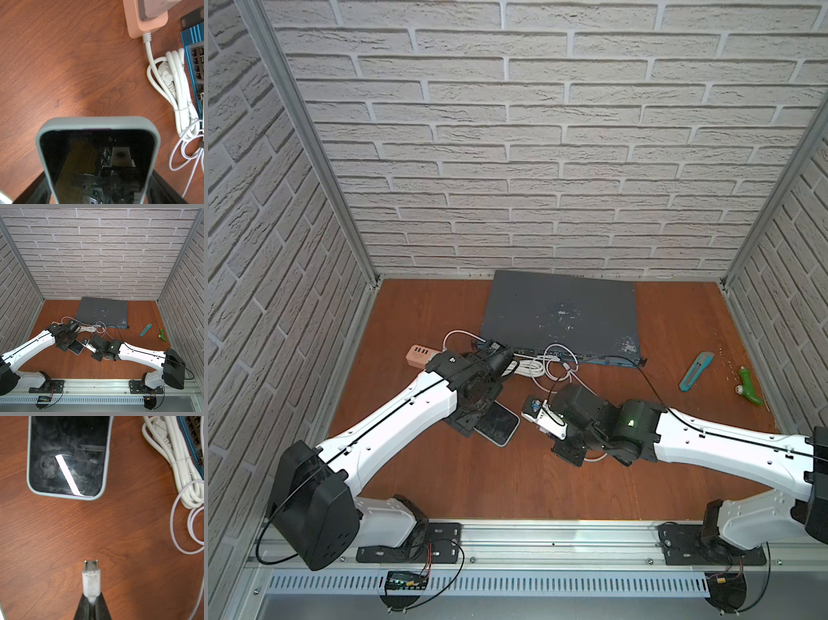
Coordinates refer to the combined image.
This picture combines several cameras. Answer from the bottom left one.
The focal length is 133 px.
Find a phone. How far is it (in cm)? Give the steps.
Pixel: (69, 454)
Endpoints: (27, 452), (109, 455)
Size in pixels = √((109 - 27)² + (455 - 452)²) = 82 px
Physical size ≈ 7.2 cm
Distance = focal length · physical size / size in pixels = 133 · 7.2 / 82 = 11.7 cm
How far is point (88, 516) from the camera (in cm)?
22.4
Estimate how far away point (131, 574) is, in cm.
22.3
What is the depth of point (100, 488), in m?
0.115
